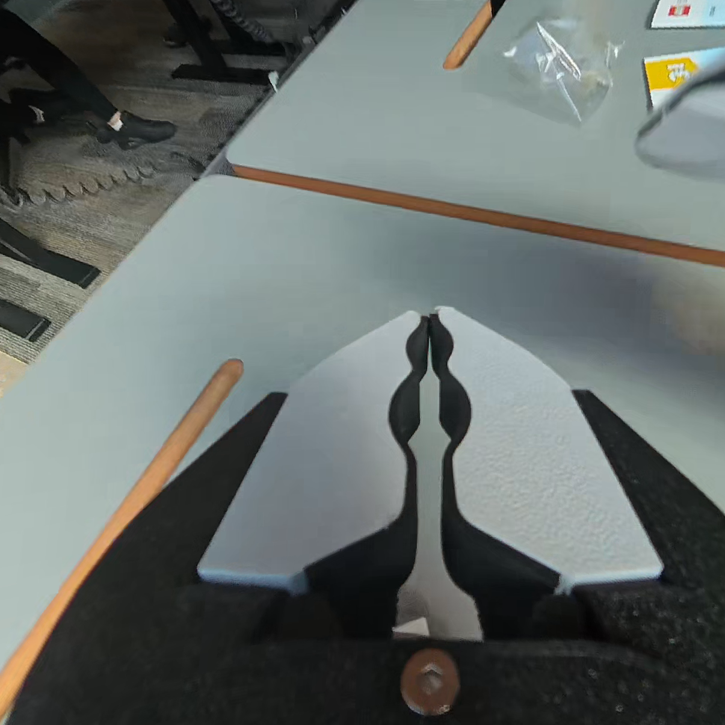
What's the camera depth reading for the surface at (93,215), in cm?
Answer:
Approx. 190.7 centimeters
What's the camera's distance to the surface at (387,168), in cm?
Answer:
Approx. 38.2 centimeters
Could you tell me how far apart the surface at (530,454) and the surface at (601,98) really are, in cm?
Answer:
Approx. 36.7 centimeters
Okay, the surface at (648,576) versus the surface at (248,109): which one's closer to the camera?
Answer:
The surface at (648,576)
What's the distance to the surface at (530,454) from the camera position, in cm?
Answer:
Approx. 7.8 centimeters
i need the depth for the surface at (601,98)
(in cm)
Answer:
Approx. 33.4 centimeters
